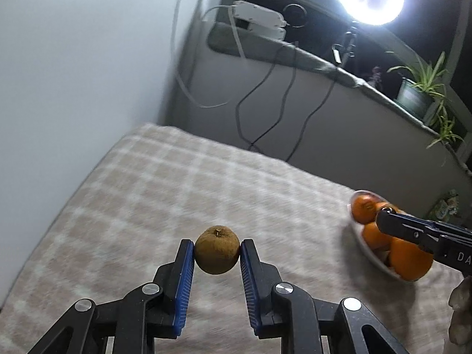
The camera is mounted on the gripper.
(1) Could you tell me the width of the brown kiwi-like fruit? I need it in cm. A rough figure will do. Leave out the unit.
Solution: 3
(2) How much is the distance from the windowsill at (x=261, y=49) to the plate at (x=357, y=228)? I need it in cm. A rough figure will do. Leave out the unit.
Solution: 47
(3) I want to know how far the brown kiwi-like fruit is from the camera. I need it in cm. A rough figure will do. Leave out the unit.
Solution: 11
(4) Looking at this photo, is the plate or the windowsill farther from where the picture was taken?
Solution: windowsill
